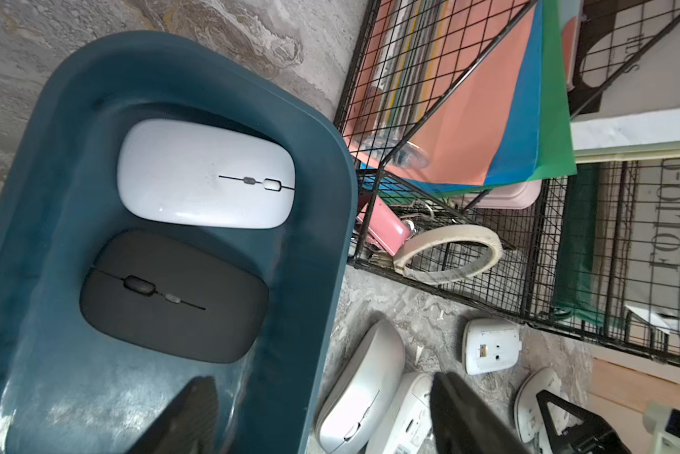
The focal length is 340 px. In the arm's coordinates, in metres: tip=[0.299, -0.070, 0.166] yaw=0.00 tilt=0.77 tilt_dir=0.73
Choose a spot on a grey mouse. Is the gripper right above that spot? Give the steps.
Grey mouse: at (168, 298)
Where the gripper would land: (194, 288)
Gap right in the picture ≈ -0.014 m
Gap up in the picture ≈ -0.003 m
Picture right, in the arm's axes = (cos(yaw), sin(yaw)) = (cos(0.00), sin(0.00)) = (1.000, 0.000)
Picture up, in the arm's axes = (-sin(yaw), cos(yaw)) = (0.000, 1.000)
Move = gap right × picture right + gap up × picture up = -0.014 × (1.000, 0.000) + (-0.003) × (0.000, 1.000) = (-0.014, -0.003) m
Goal = tip + move = (0.299, -0.070) + (-0.014, -0.003) = (0.285, -0.073) m
Distance to move = √((-0.014)² + (-0.003)²) = 0.014 m
Lined up (within 0.02 m)? 0.014 < 0.02, so yes
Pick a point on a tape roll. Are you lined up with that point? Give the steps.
Tape roll: at (469, 232)
Where the gripper would land: (194, 288)
Gap right in the picture ≈ 0.189 m
Gap up in the picture ≈ 0.023 m
Picture right, in the arm's axes = (cos(yaw), sin(yaw)) = (cos(0.00), sin(0.00)) = (1.000, 0.000)
Picture up, in the arm's axes = (-sin(yaw), cos(yaw)) = (0.000, 1.000)
Move = gap right × picture right + gap up × picture up = 0.189 × (1.000, 0.000) + 0.023 × (0.000, 1.000) = (0.189, 0.023) m
Goal = tip + move = (0.299, -0.070) + (0.189, 0.023) = (0.488, -0.047) m
Distance to move = √(0.189² + 0.023²) = 0.190 m
Lined up (within 0.02 m)? 0.190 ≥ 0.02, so no
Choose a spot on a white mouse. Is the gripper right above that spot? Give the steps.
White mouse: at (195, 173)
Where the gripper would land: (194, 288)
Gap right in the picture ≈ 0.000 m
Gap up in the picture ≈ 0.062 m
Picture right, in the arm's axes = (cos(yaw), sin(yaw)) = (cos(0.00), sin(0.00)) = (1.000, 0.000)
Picture up, in the arm's axes = (-sin(yaw), cos(yaw)) = (0.000, 1.000)
Move = gap right × picture right + gap up × picture up = 0.000 × (1.000, 0.000) + 0.062 × (0.000, 1.000) = (0.000, 0.062) m
Goal = tip + move = (0.299, -0.070) + (0.000, 0.062) = (0.299, -0.008) m
Distance to move = √(0.000² + 0.062²) = 0.062 m
Lined up (within 0.02 m)? 0.062 ≥ 0.02, so no
